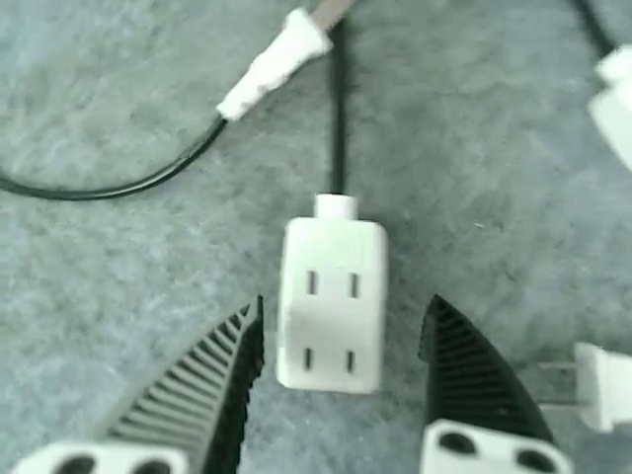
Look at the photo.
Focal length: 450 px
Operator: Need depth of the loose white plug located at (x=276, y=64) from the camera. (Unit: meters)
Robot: 0.115 m
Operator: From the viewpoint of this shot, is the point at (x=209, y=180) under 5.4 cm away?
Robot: No
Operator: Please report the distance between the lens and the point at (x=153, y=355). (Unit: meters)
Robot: 0.137 m
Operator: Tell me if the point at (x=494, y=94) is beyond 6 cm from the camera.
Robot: Yes
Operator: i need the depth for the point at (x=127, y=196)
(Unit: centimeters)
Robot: 12.9 cm
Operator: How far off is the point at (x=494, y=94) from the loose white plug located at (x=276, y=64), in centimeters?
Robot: 5.9 cm
